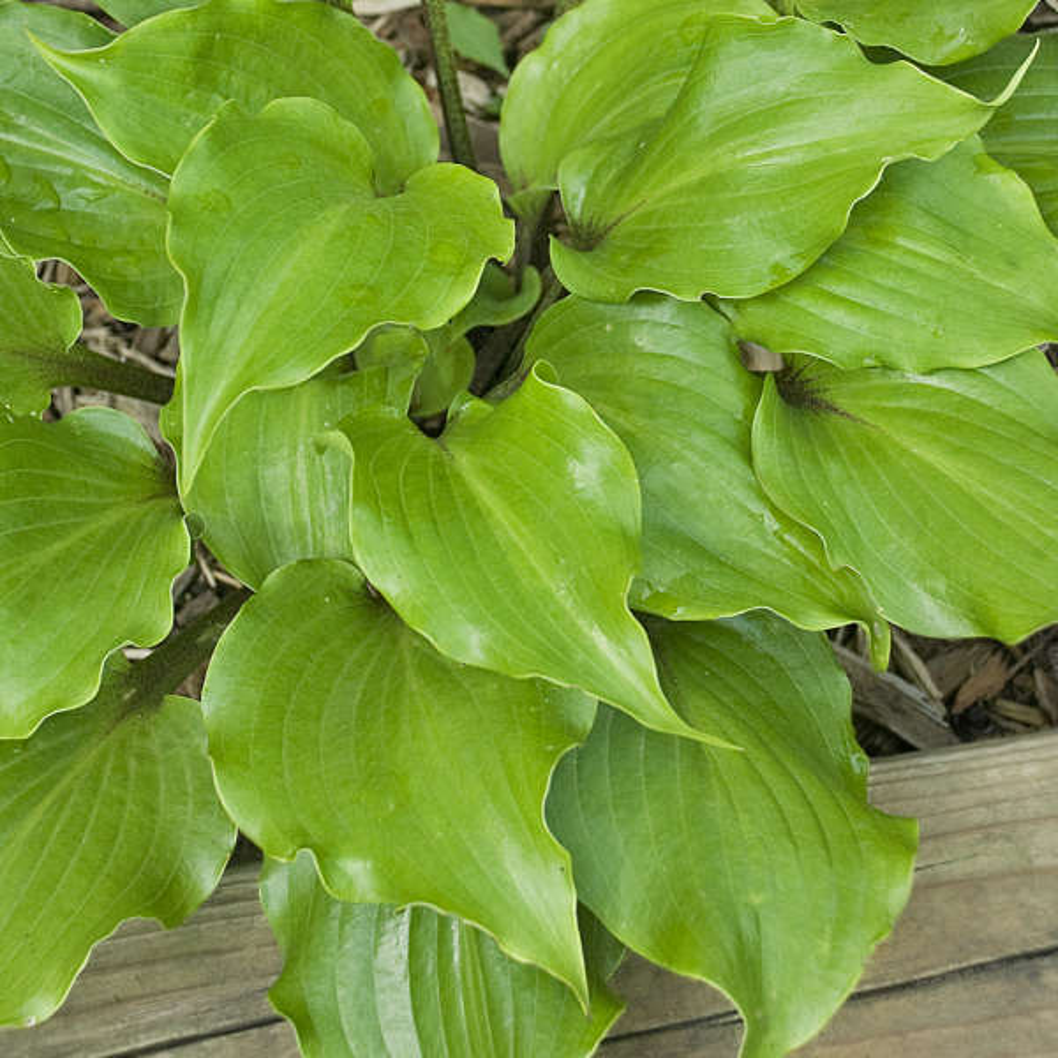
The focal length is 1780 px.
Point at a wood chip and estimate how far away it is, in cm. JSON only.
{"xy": [983, 683], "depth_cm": 97.3}
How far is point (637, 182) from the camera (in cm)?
76.3
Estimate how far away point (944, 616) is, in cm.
72.5
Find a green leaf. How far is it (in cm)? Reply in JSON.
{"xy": [746, 164], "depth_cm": 72.8}
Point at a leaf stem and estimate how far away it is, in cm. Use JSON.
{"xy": [186, 649], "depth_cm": 80.6}
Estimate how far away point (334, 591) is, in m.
0.739
